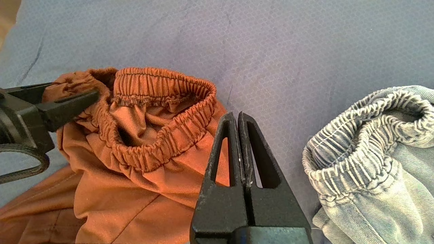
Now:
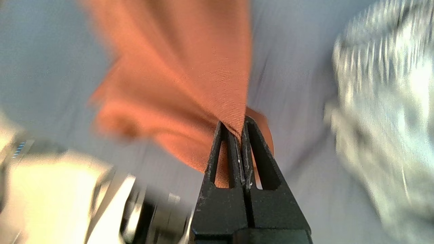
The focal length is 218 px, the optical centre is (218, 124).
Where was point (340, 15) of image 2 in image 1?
[301, 130]
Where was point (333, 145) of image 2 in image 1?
out of view
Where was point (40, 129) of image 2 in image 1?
out of view
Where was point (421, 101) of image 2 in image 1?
[413, 217]
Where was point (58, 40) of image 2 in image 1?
[16, 191]
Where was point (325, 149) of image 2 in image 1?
out of view
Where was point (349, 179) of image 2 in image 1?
out of view
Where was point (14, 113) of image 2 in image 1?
out of view
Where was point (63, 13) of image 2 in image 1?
[26, 163]
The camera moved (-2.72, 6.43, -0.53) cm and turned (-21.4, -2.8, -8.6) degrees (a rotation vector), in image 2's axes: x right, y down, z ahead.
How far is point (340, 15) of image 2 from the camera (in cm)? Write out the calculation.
Match in image 1: (301, 130)
Lens distortion: small
Corrected for the turn = (301, 130) rotated by (21.4, 2.8, 8.6) degrees = (323, 60)
Parallax in y = 60 - 15 = 45 px
Pixels from centre = 60 - 124 = -64 px
Depth = (focal length * move down - pixels from centre * move ahead) / parallax = (218 * 6.43 - (-64) * (-0.53)) / 45 = (1401.74 - 33.92) / 45 = 1367.82 / 45 = 30.4 cm
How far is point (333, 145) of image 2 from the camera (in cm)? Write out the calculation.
Match in image 1: out of view, so can't triangulate
Depth by eye ≈ 32.4 cm
